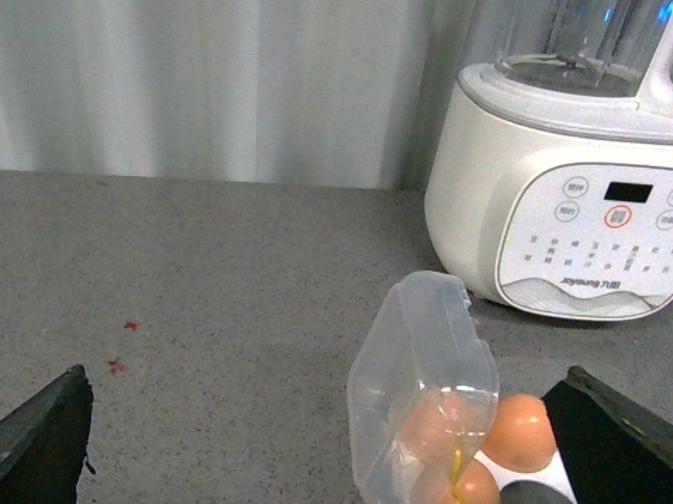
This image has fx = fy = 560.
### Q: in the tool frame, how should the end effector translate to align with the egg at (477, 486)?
right: 93mm; down: 158mm

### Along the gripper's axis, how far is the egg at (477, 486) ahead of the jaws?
about 105mm

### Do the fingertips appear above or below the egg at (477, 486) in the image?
above

